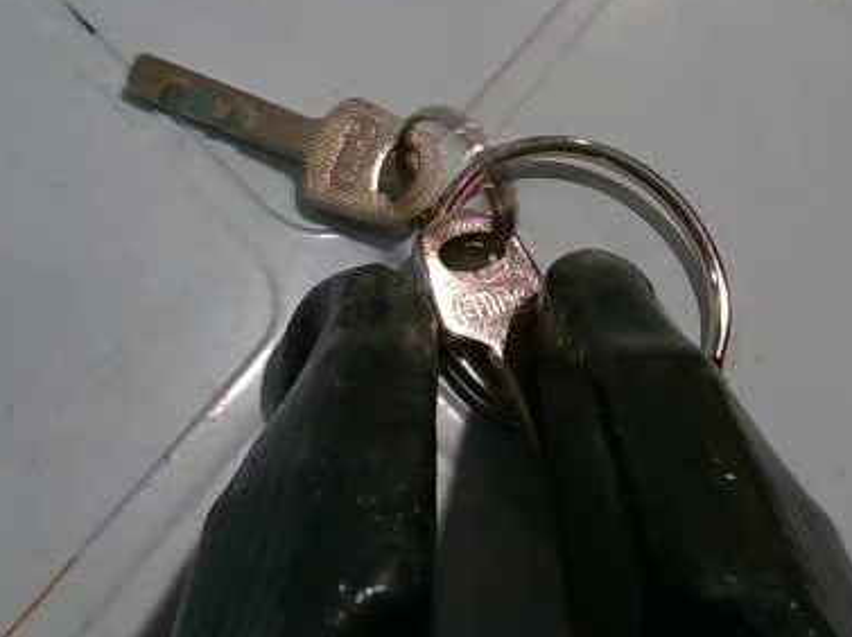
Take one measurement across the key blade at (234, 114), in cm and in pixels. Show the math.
True size ≈ 2.4 cm
Edge pixels: (130, 73), (308, 144)
Size in the image = √((308 - 130)² + (144 - 73)²) = 192 px
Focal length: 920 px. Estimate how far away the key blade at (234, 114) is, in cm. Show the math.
Distance from the camera = focal length × true size / size in the image = 920 × 2.4 / 192 = 11.5 cm
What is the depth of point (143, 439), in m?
0.10
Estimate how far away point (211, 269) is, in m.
0.11
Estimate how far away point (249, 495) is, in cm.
7.5
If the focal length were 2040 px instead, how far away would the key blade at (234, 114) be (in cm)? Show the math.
Distance from the camera = focal length × true size / size in the image = 2040 × 2.4 / 192 = 25.5 cm
